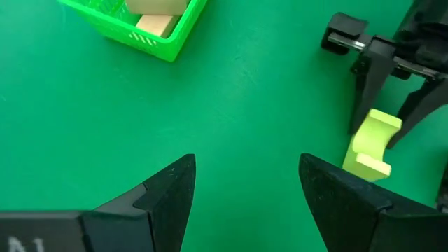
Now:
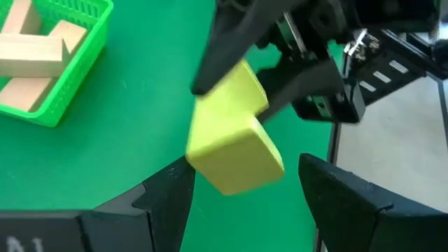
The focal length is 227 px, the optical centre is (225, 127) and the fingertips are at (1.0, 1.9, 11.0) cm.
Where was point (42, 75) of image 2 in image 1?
[166, 12]
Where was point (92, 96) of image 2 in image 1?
[203, 36]
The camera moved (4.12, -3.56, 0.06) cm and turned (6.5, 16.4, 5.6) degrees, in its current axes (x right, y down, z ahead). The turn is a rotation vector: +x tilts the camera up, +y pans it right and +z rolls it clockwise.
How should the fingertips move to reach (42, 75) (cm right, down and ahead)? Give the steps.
Same point in image 1: (166, 12)
Lens distortion: small
With the camera's turn undone = (166, 12) rotated by (-6.5, -16.4, -5.6) degrees = (83, 40)
Disparity in x = 83 - 42 = 41 px
Pixels from centre = 83 - 225 = -142 px
Depth = (focal length × move right - pixels from centre × move ahead) / disparity = (227 × 4.12 - (-142) × 0.06) / 41 = (935.24 - (-8.52)) / 41 = 943.76 / 41 = 23.0 cm
Right of the camera ≈ -18.9 cm
Down from the camera ≈ -5.4 cm
From the fingertips = (right, down, depth) - fingertips = (-18.9, -5.4, 23.0) - (1.0, 1.9, 11.0) = (-19.9, -7.3, 12.0) cm
If I closed now, would that point be between the fingertips? no
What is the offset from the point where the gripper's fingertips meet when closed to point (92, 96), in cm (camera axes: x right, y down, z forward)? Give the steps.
Same point in image 1: (203, 36)
Lens distortion: small
With the camera's turn undone = (203, 36) rotated by (-6.5, -16.4, -5.6) degrees = (128, 65)
Disparity in x = 128 - 92 = 36 px
Pixels from centre = 128 - 225 = -97 px
Depth = (focal length × move right - pixels from centre × move ahead) / disparity = (227 × 4.12 - (-97) × 0.06) / 36 = (935.24 - (-5.82)) / 36 = 941.06 / 36 = 26.1 cm
Right of the camera ≈ -15.5 cm
Down from the camera ≈ -3.6 cm
From the fingertips = (right, down, depth) - fingertips = (-15.5, -3.6, 26.1) - (1.0, 1.9, 11.0) = (-16.5, -5.5, 15.1) cm
If I closed now, would that point be between the fingertips? no
